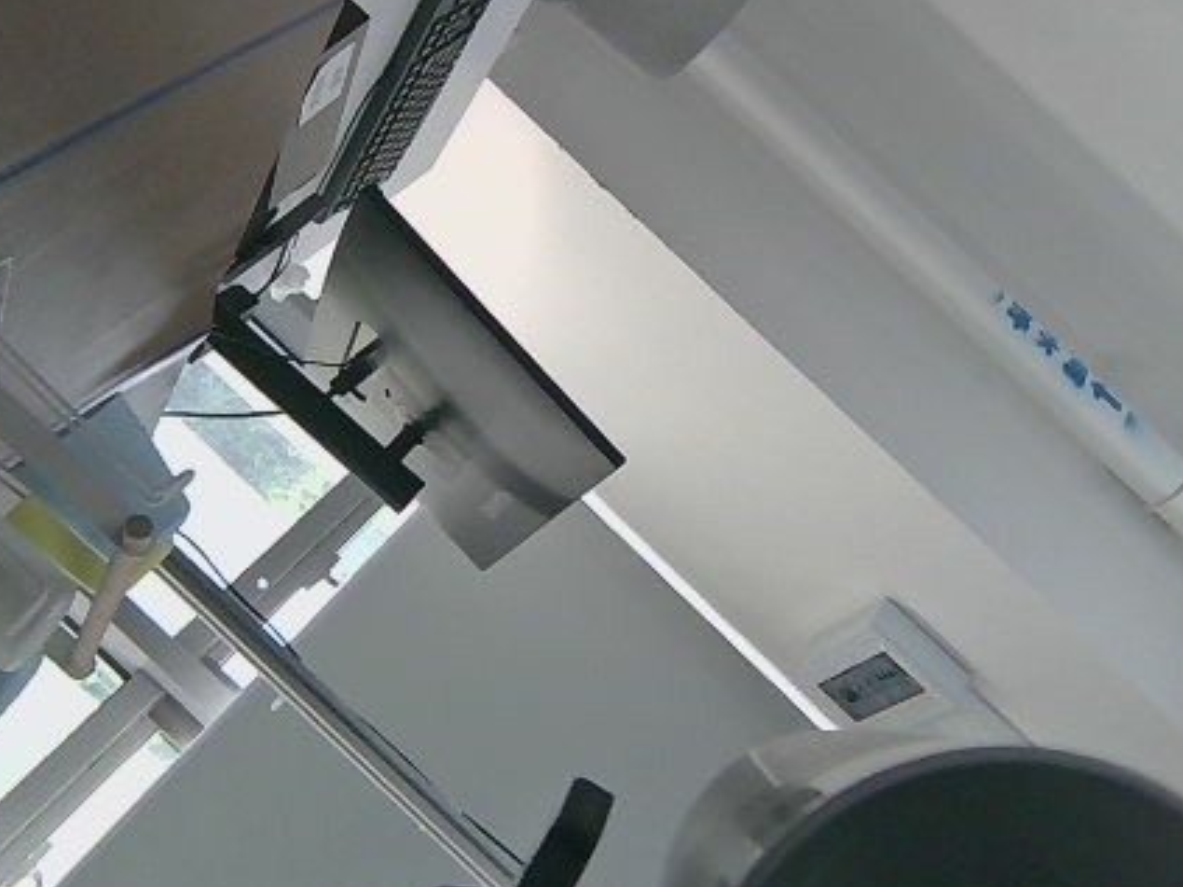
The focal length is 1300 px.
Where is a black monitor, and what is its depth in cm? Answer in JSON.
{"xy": [437, 401], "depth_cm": 122.5}
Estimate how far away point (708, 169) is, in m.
2.568
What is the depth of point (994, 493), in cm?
251.0
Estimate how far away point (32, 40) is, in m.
0.569
